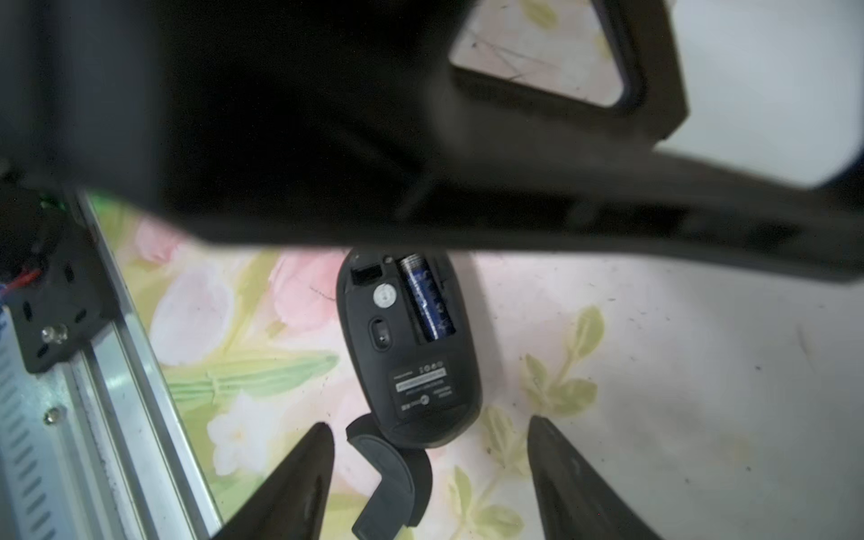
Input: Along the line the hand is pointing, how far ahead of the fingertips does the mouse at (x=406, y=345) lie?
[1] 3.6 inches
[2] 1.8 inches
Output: [2]
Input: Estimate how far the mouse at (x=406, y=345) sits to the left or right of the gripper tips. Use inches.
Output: 0.4 inches to the left
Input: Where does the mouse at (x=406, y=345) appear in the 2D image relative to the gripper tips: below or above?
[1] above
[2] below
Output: [1]
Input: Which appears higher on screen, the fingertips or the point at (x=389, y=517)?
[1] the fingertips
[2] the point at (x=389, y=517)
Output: [1]
